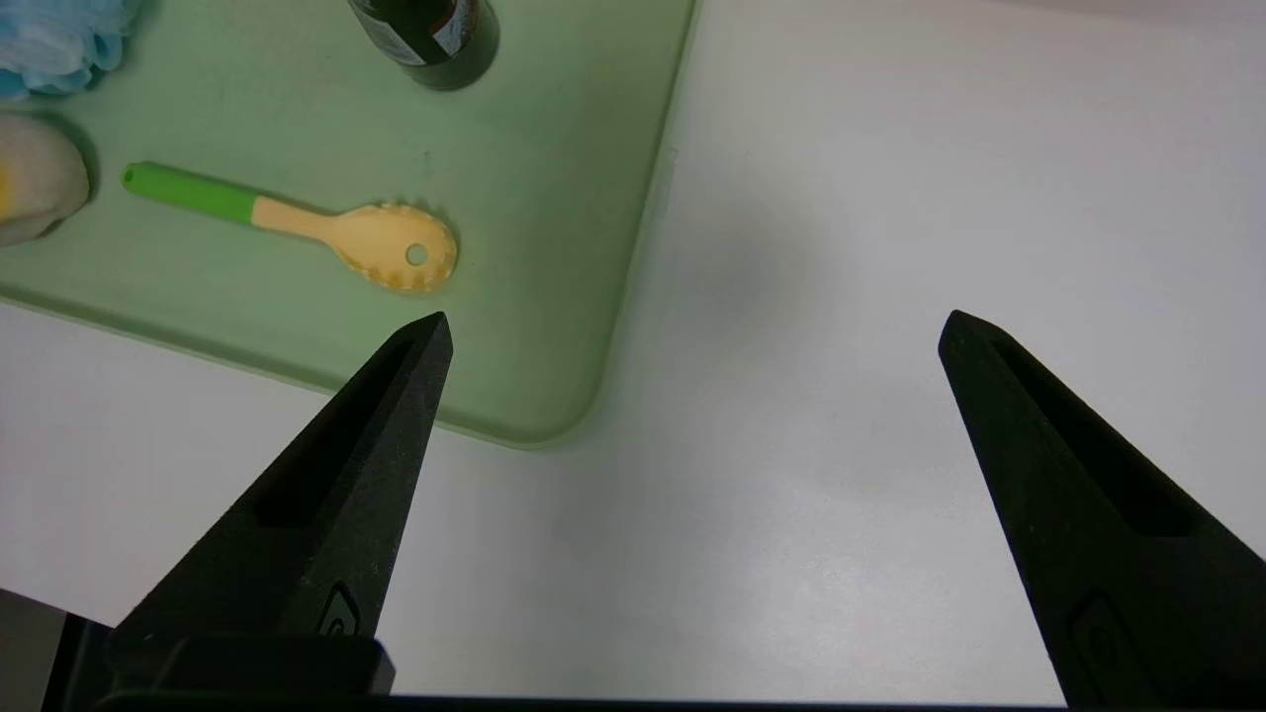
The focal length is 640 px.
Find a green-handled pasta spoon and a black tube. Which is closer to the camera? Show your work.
Green-handled pasta spoon: pixel (296, 219), depth ≈ 28.7 cm
Black tube: pixel (424, 30), depth ≈ 24.0 cm
Depths: 24.0 < 28.7
Closer to the camera: black tube
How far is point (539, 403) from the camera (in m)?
0.284
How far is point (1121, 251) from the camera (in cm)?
25.5
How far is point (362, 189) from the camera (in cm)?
29.7
